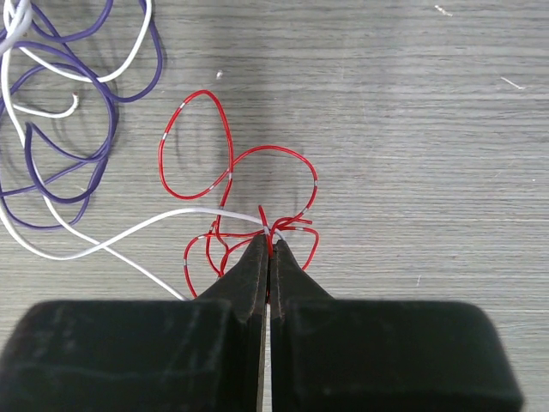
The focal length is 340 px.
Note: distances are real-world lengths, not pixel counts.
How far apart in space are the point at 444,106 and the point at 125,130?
148 millimetres

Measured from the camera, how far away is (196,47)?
14.0cm

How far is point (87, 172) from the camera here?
16.6cm

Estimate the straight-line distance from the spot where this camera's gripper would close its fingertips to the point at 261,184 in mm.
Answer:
36

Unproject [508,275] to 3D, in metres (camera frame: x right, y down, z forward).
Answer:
(0.141, 0.042, 0.201)

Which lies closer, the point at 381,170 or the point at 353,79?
the point at 353,79

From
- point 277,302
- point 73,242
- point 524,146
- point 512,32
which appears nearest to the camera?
point 277,302

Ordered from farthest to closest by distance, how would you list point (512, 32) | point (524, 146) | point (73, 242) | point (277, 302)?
point (73, 242) → point (524, 146) → point (512, 32) → point (277, 302)

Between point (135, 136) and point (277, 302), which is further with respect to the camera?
point (135, 136)

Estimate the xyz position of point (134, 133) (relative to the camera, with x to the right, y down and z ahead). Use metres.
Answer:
(-0.066, -0.034, 0.157)

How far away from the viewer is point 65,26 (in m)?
0.14

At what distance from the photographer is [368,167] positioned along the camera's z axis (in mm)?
167

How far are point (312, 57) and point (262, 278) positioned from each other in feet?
0.32

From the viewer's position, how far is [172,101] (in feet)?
0.49

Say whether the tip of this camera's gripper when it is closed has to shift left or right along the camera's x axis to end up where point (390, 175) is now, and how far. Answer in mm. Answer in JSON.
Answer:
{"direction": "right", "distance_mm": 61}

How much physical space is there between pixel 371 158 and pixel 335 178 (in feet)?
0.06

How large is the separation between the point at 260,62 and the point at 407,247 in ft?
0.41

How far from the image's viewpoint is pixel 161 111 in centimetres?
15.2

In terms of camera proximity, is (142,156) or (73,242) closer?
(142,156)

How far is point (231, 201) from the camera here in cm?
17.4

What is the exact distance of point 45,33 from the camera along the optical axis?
0.440ft

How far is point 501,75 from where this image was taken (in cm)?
14.7

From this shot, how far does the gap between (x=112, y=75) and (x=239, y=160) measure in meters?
0.07

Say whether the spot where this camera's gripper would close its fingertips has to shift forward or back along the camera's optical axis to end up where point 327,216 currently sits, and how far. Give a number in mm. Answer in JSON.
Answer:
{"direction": "forward", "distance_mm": 30}

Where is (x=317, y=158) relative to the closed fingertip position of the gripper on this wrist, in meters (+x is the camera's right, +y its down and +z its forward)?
(0.023, -0.041, 0.015)

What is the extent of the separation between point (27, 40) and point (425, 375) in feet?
0.59

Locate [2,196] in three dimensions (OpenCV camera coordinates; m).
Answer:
(-0.140, -0.004, 0.169)
